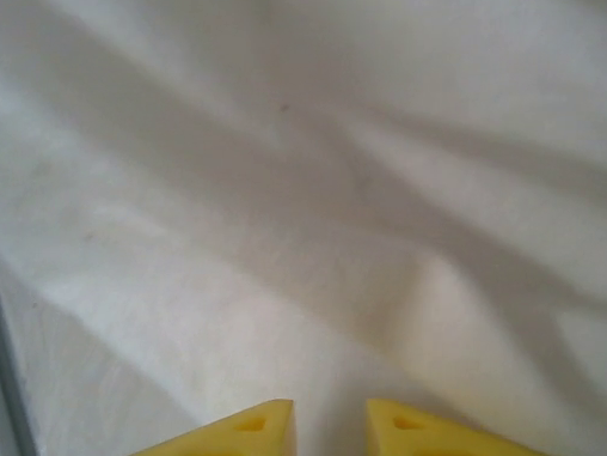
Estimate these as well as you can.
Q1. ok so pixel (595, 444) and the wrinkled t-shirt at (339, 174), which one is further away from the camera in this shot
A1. The wrinkled t-shirt at (339, 174)

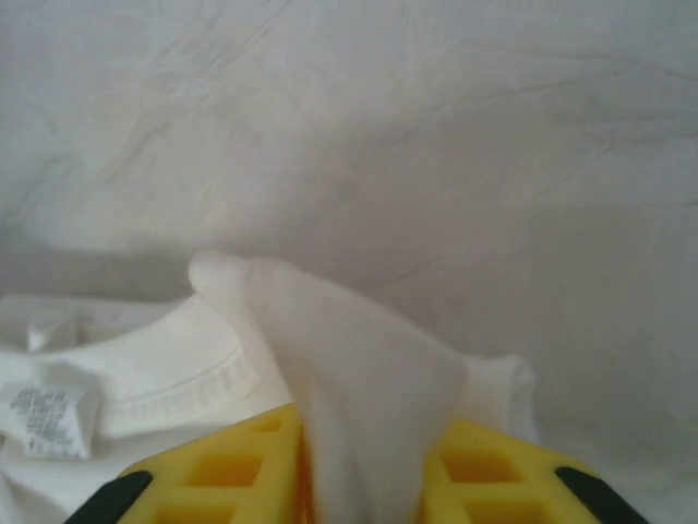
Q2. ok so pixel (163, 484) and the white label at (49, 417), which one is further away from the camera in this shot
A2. The white label at (49, 417)

